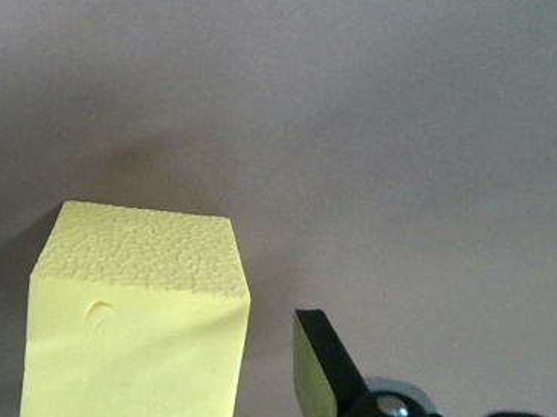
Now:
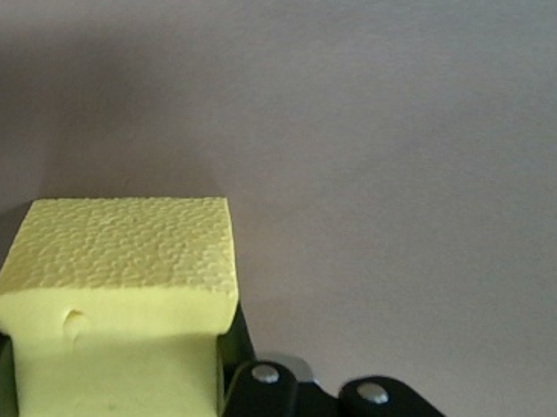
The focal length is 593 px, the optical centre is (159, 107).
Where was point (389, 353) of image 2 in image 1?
[354, 313]
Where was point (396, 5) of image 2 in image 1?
[269, 22]
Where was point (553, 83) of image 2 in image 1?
[422, 51]
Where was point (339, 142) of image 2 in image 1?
[256, 147]
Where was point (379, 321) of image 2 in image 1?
[336, 288]
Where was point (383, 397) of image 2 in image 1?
on the gripper
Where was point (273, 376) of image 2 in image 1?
on the gripper
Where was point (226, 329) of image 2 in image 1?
on the gripper
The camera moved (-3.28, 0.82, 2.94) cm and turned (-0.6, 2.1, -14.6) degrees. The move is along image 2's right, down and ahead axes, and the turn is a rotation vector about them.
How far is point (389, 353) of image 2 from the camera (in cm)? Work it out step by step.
In image 1: (354, 313)
Lens distortion: small
Corrected for the turn = (354, 313) rotated by (0.6, -2.1, 14.6) degrees = (273, 343)
Disparity in x = 273 - 389 = -116 px
Pixels from centre = 273 - 159 = 114 px
Depth = (focal length · move right - pixels from centre · move ahead) / disparity = (593 · (-3.28) - 114 · 2.94) / (-116) = (-1945.04 - 335.16) / (-116) = -2280.2 / (-116) = 19.7 cm
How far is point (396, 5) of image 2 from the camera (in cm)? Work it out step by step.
In image 1: (269, 22)
Lens distortion: small
Corrected for the turn = (269, 22) rotated by (0.6, -2.1, 14.6) degrees = (266, 44)
Disparity in x = 266 - 396 = -130 px
Pixels from centre = 266 - 159 = 107 px
Depth = (focal length · move right - pixels from centre · move ahead) / disparity = (593 · (-3.28) - 107 · 2.94) / (-130) = (-1945.04 - 314.58) / (-130) = -2259.62 / (-130) = 17.4 cm
